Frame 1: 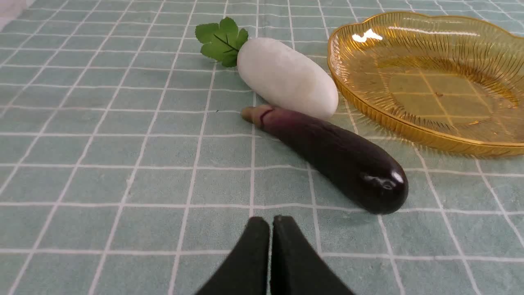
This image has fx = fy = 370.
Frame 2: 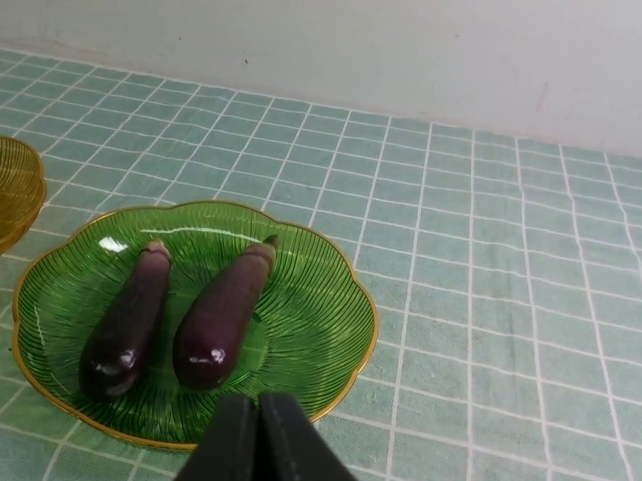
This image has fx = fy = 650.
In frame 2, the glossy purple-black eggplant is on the left.
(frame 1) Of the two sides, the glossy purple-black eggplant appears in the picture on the right.
